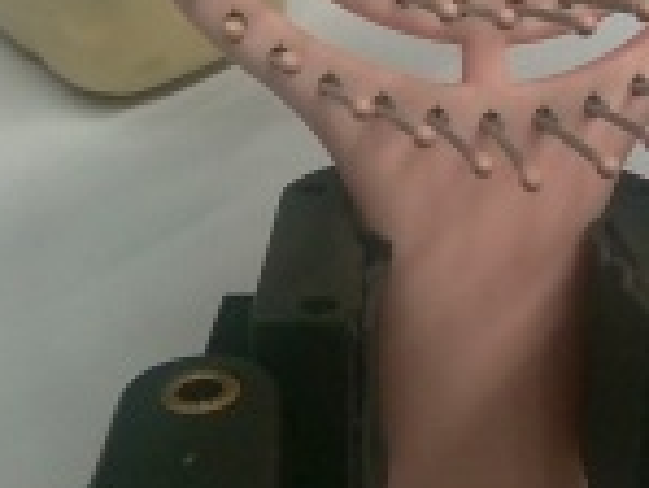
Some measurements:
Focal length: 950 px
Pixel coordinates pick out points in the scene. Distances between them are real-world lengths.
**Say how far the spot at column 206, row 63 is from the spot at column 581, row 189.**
8.8 in

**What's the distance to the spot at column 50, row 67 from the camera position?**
11.3 in

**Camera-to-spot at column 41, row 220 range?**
10.1 in

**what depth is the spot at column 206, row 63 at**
11.7 in

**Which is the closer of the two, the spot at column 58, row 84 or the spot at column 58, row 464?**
the spot at column 58, row 464

